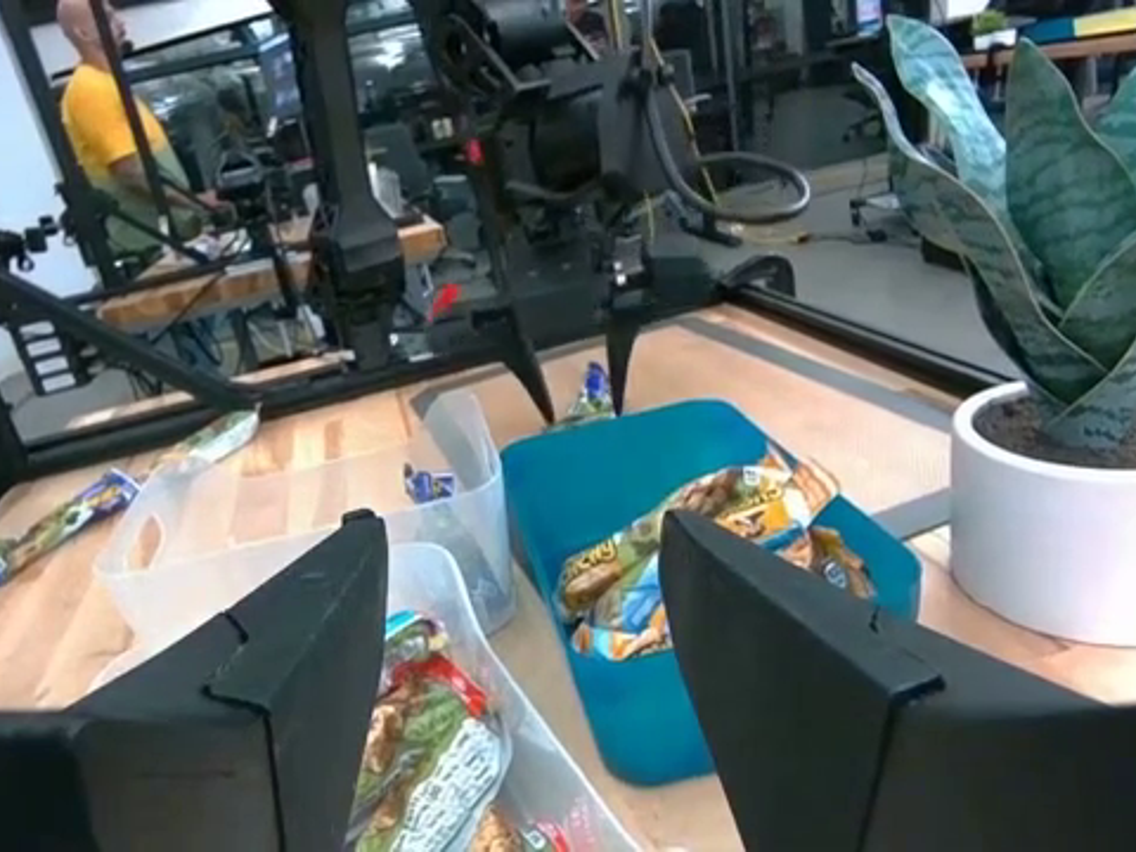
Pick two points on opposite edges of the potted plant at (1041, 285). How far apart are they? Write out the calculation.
True size ≈ 21.3 cm
Edges: (1041, 50), (1041, 630)
Size in the image = 630 − 50 = 580 px
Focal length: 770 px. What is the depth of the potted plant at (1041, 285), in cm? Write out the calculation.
Depth = focal length × true size ÷ size in the image = 770 × 21.3 ÷ 580 = 28.3 cm
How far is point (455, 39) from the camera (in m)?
0.452
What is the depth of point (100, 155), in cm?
183.8
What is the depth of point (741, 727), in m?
0.083
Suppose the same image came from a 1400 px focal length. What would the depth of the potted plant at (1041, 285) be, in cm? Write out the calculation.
Depth = focal length × true size ÷ size in the image = 1400 × 21.3 ÷ 580 = 51.4 cm
